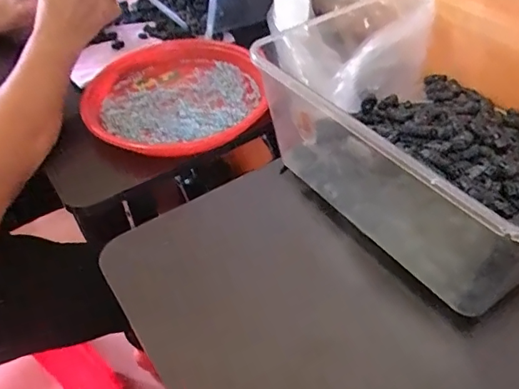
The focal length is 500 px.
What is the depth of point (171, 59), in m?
0.636
